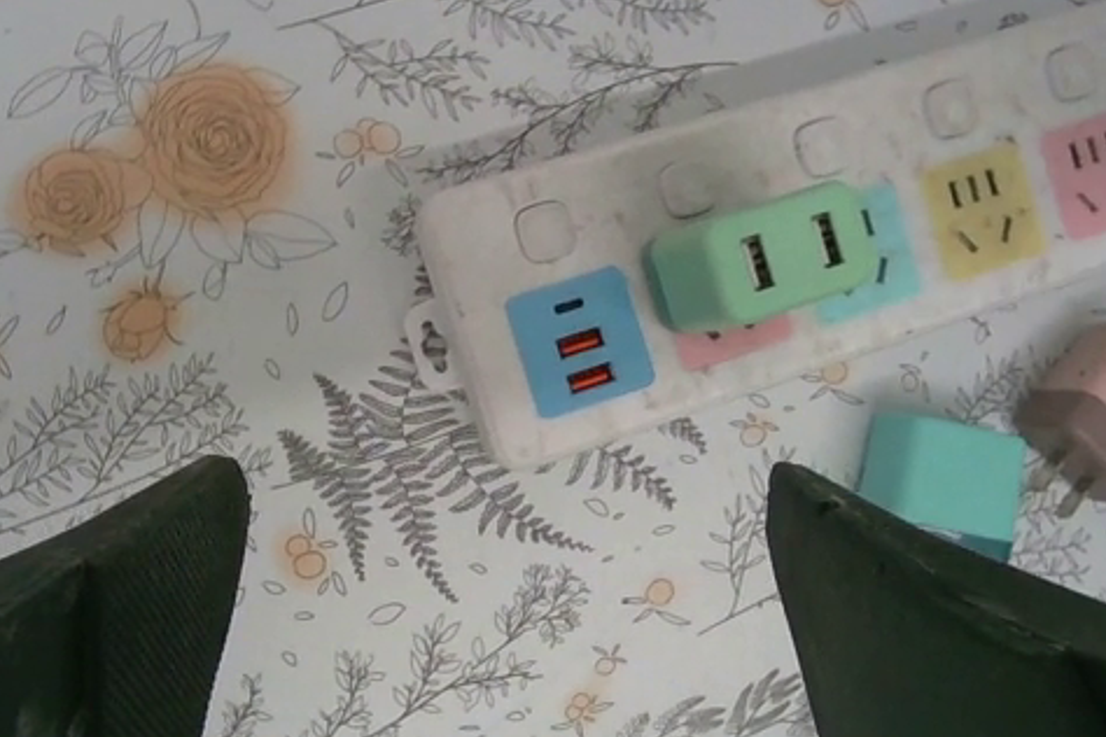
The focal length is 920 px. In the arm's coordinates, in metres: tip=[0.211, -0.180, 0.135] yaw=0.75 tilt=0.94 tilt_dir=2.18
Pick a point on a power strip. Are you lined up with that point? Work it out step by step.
Power strip: pixel (1020, 162)
Where the gripper would land if lowered straight down: (433, 451)
Error right in the picture ~ 0.170 m
Error up in the picture ~ 0.084 m
Picture right, in the arm's axes = (cos(yaw), sin(yaw)) = (cos(0.75), sin(0.75)) = (0.732, 0.682)
Picture up, in the arm's axes = (-sin(yaw), cos(yaw)) = (-0.682, 0.732)
Move = error right * picture right + error up * picture up = 0.170 * (0.732, 0.682) + 0.084 * (-0.682, 0.732) = (0.067, 0.177) m
Target = tip + move = (0.211, -0.180) + (0.067, 0.177) = (0.278, -0.003) m
Distance to move = sqrt(0.067**2 + 0.177**2) = 0.189 m
Lined up (within 0.02 m)? 0.189 >= 0.02, so no
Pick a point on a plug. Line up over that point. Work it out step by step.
Plug: pixel (729, 269)
Where the gripper would land if lowered straight down: (433, 451)
Error right in the picture ~ 0.059 m
Error up in the picture ~ 0.043 m
Picture right, in the arm's axes = (cos(yaw), sin(yaw)) = (cos(0.75), sin(0.75)) = (0.732, 0.682)
Picture up, in the arm's axes = (-sin(yaw), cos(yaw)) = (-0.682, 0.732)
Move = error right * picture right + error up * picture up = 0.059 * (0.732, 0.682) + 0.043 * (-0.682, 0.732) = (0.014, 0.072) m
Target = tip + move = (0.211, -0.180) + (0.014, 0.072) = (0.225, -0.108) m
Distance to move = sqrt(0.014**2 + 0.072**2) = 0.073 m
Lined up before the move (within 0.02 m)? 0.073 >= 0.02, so no
